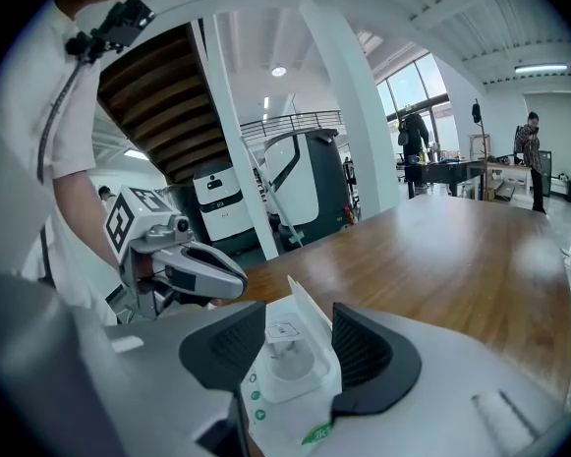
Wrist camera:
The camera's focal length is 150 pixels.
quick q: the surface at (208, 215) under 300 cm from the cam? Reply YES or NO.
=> YES
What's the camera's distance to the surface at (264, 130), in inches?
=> 227.0 in.
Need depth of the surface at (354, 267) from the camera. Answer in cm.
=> Close to 29.1 cm.
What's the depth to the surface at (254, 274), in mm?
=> Close to 391 mm.
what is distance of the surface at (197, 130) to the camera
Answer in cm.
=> Its depth is about 176.6 cm.
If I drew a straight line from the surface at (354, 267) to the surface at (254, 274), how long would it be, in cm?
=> Around 25.7 cm.
